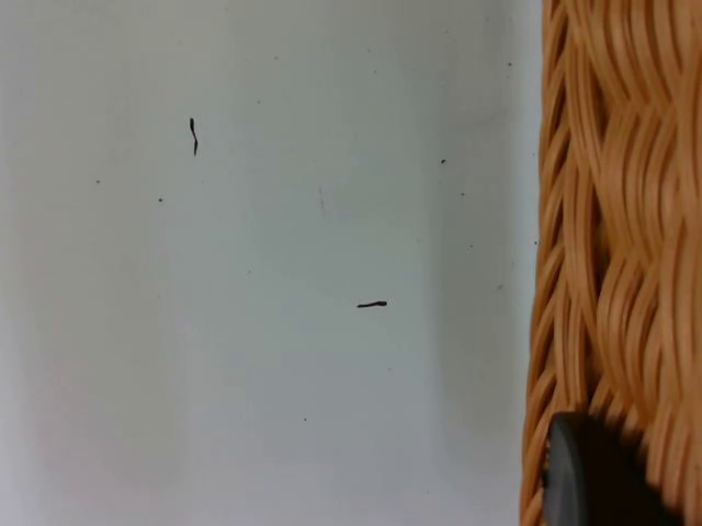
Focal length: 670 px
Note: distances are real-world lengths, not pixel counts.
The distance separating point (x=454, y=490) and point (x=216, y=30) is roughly 23.1 cm.
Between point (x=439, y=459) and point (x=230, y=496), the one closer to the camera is point (x=230, y=496).
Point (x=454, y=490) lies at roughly 32.5 cm from the camera.
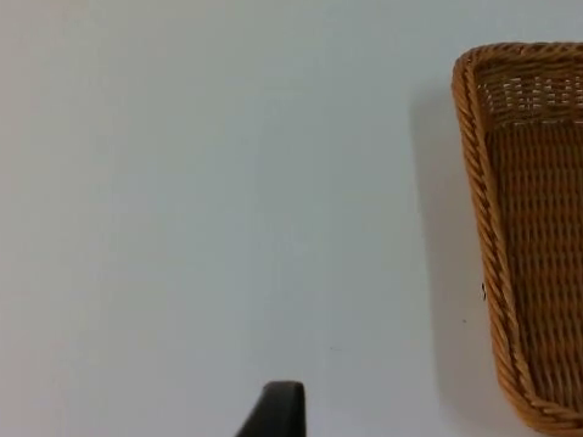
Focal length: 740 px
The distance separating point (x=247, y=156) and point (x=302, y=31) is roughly 15.5 cm.
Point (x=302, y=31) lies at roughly 65.8 cm from the camera.
